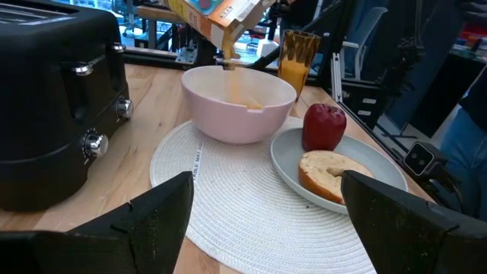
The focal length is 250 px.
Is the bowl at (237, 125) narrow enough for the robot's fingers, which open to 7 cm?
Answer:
nope
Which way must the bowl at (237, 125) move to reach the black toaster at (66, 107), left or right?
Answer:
left
